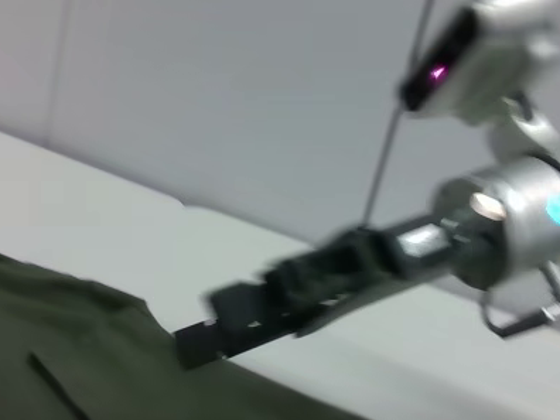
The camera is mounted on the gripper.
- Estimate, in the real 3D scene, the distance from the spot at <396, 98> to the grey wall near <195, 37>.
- 20.7 centimetres
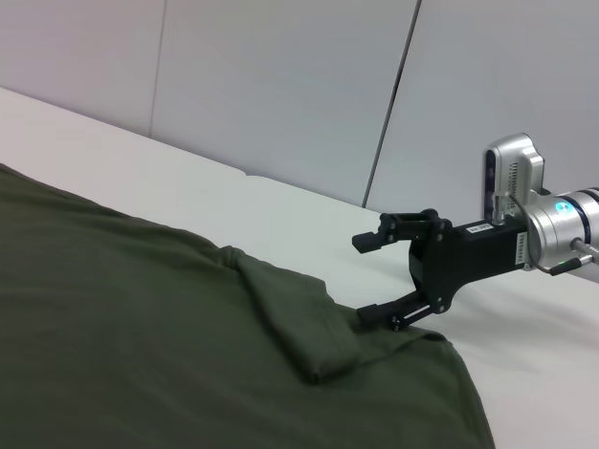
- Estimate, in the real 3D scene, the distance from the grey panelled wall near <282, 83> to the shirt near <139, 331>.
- 48.5 centimetres
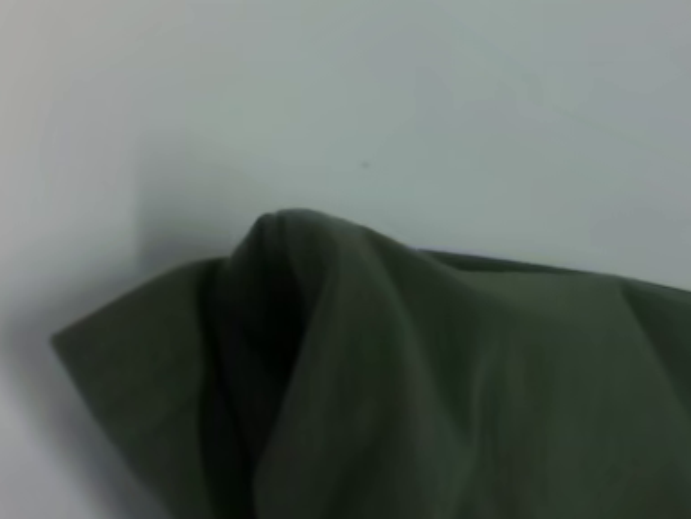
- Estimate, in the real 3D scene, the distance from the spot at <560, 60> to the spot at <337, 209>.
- 9.9 centimetres
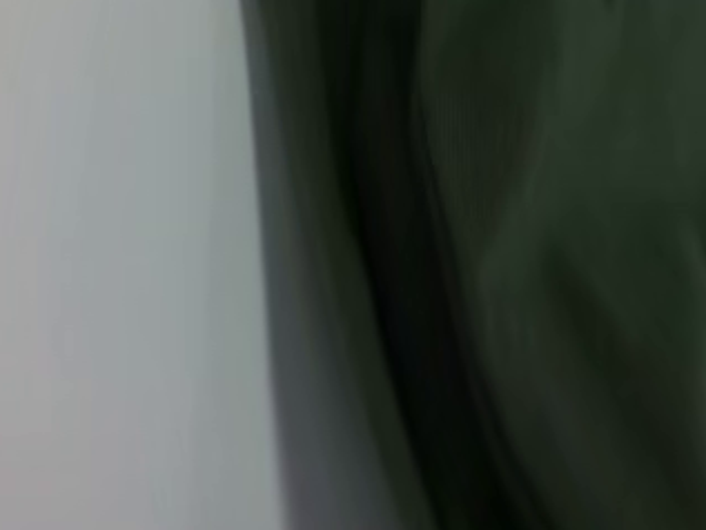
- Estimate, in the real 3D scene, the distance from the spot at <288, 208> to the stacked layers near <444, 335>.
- 3.7 centimetres
